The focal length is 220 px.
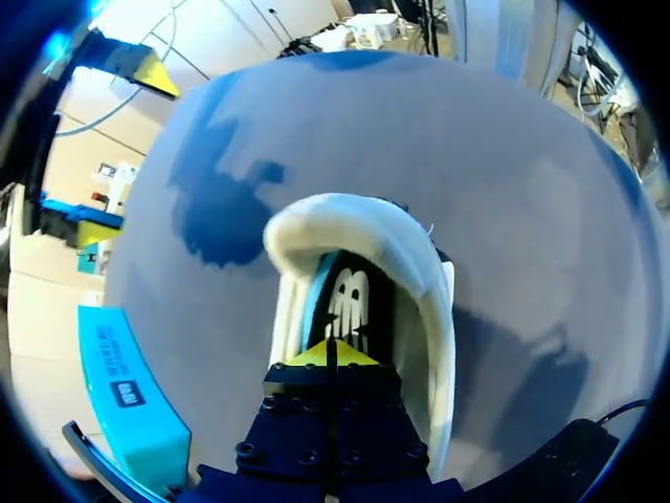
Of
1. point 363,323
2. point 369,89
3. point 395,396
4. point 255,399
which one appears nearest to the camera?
point 395,396

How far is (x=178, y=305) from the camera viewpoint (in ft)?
0.802

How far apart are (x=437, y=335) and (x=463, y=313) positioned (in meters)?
0.056

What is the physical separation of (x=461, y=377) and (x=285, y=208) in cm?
21.1

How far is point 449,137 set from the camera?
0.161m

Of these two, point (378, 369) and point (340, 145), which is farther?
point (340, 145)

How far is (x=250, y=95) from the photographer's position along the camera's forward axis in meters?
0.287

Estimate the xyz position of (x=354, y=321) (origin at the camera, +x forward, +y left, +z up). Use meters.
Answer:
(0.115, -0.011, -0.035)

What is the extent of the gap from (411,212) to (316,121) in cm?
15.3

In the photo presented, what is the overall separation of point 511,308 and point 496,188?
0.097 m

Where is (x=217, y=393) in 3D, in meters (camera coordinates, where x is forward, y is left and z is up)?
(0.198, 0.137, -0.161)

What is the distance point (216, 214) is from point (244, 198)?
1.92 inches

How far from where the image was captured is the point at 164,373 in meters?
0.243

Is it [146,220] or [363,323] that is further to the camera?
[146,220]

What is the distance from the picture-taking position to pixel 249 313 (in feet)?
0.649

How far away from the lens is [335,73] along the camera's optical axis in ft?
0.748

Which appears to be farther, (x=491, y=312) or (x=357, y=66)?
(x=357, y=66)

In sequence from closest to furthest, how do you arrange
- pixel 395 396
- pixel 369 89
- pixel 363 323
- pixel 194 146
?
pixel 395 396
pixel 363 323
pixel 369 89
pixel 194 146

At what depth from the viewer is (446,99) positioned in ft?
0.550

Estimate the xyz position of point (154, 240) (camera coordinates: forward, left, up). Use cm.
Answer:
(30.6, 32.6, 2.9)

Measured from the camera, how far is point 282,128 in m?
0.234

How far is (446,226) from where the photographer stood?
0.498 ft

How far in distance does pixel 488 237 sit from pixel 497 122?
0.129m
